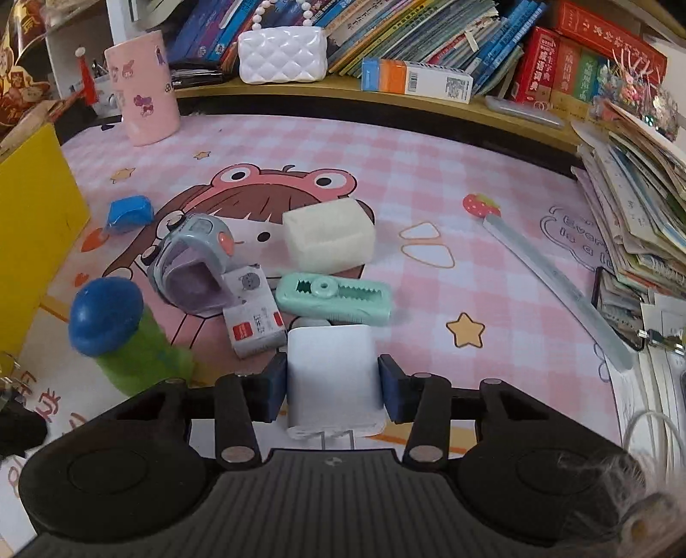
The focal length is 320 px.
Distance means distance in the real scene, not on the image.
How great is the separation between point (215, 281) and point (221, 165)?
20.4 cm

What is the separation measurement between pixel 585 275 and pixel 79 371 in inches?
15.87

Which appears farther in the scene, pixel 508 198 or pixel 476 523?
pixel 508 198

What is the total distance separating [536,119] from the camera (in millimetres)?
333

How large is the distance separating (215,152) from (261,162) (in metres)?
0.074

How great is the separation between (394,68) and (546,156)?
239 millimetres

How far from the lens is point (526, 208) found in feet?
0.889

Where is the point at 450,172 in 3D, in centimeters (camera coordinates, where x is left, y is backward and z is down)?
(-12.6, -30.5, -11.8)

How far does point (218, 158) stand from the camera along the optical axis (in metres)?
0.330

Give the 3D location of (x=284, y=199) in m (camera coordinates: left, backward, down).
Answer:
(0.040, -0.272, -0.075)

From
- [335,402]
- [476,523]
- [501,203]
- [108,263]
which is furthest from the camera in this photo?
[501,203]

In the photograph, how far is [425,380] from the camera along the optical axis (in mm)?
94

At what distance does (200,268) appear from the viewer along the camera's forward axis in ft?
0.533

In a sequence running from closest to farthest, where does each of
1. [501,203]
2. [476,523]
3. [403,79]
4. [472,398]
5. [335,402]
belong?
1. [476,523]
2. [472,398]
3. [335,402]
4. [501,203]
5. [403,79]

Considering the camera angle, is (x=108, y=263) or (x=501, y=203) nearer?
(x=108, y=263)

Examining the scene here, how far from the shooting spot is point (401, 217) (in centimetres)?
25.6

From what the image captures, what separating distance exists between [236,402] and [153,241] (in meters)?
0.219

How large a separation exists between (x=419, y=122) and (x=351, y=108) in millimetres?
97

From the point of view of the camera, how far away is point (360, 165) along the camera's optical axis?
31.0cm

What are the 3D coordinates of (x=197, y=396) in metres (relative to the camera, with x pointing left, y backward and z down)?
(0.039, -0.085, 0.033)

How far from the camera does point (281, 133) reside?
365 mm

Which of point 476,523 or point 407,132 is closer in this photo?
point 476,523

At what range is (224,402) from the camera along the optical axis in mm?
77
